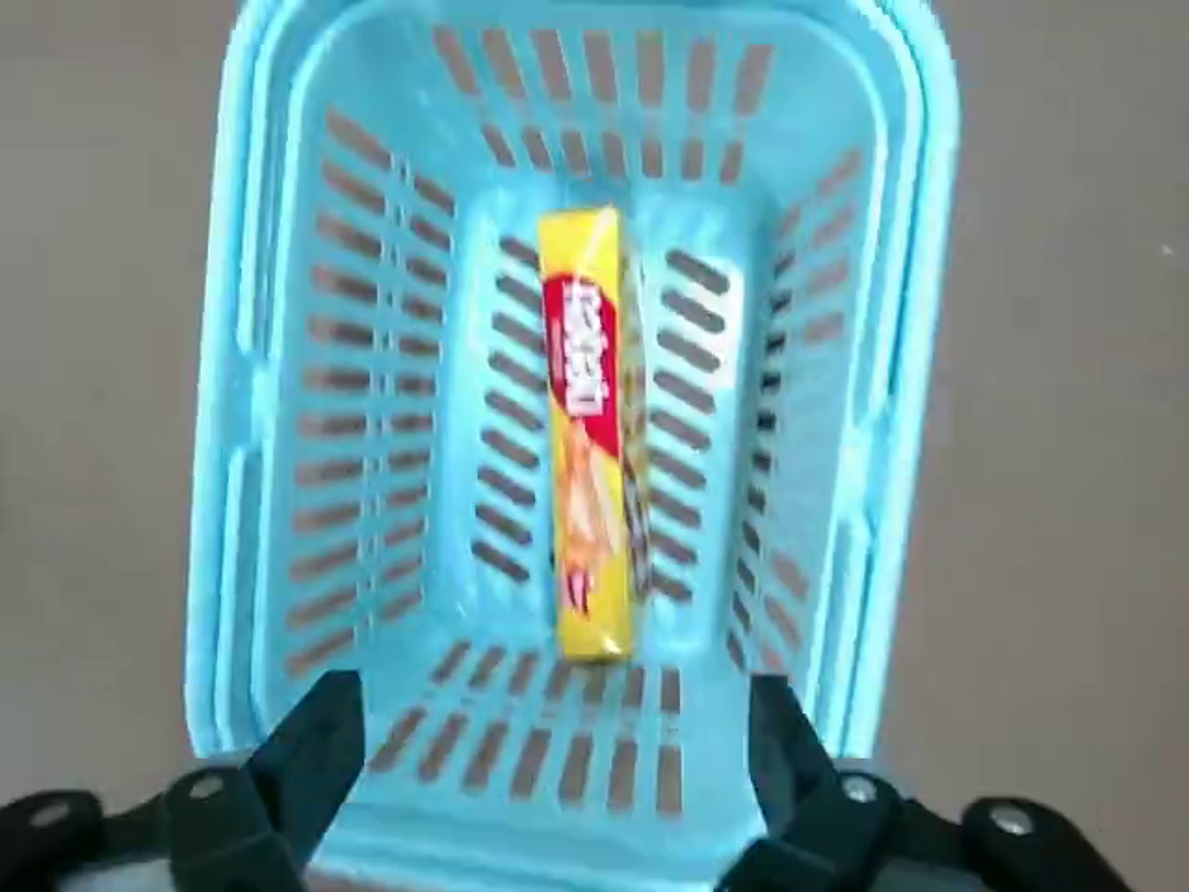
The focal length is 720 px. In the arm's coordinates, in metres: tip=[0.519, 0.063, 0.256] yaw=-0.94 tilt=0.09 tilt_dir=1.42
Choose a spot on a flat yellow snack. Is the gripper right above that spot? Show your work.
Flat yellow snack: pixel (586, 456)
Spot straight below the gripper: (607, 548)
Offset right in the picture ≈ -0.009 m
Offset up in the picture ≈ 0.040 m
Picture right, in the arm's axes = (cos(yaw), sin(yaw)) = (cos(-0.94), sin(-0.94)) = (0.590, -0.808)
Picture up, in the arm's axes = (-sin(yaw), cos(yaw)) = (0.808, 0.590)
Move = offset right × picture right + offset up × picture up = -0.009 × (0.590, -0.808) + 0.040 × (0.808, 0.590) = (0.027, 0.031) m
Target = tip + move = (0.519, 0.063) + (0.027, 0.031) = (0.546, 0.094) m
Distance to move = √(0.027² + 0.031²) = 0.041 m
Lined up (within 0.02 m)? 0.041 ≥ 0.02, so no
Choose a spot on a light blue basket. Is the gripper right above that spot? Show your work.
Light blue basket: pixel (279, 372)
Spot straight below the gripper: (607, 548)
Offset right in the picture ≈ -0.113 m
Offset up in the picture ≈ 0.075 m
Picture right, in the arm's axes = (cos(yaw), sin(yaw)) = (cos(-0.94), sin(-0.94)) = (0.590, -0.808)
Picture up, in the arm's axes = (-sin(yaw), cos(yaw)) = (0.808, 0.590)
Move = offset right × picture right + offset up × picture up = -0.113 × (0.590, -0.808) + 0.075 × (0.808, 0.590) = (-0.006, 0.136) m
Target = tip + move = (0.519, 0.063) + (-0.006, 0.136) = (0.513, 0.199) m
Distance to move = √((-0.006)² + 0.136²) = 0.136 m
Lined up (within 0.02 m)? 0.136 ≥ 0.02, so no
